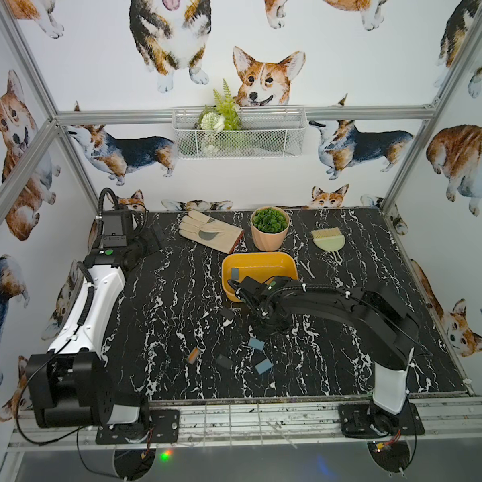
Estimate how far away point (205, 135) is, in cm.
88.6
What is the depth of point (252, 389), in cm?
81.2
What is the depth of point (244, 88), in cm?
90.2
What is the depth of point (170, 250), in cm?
112.1
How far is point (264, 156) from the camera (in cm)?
93.1
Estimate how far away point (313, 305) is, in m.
0.580
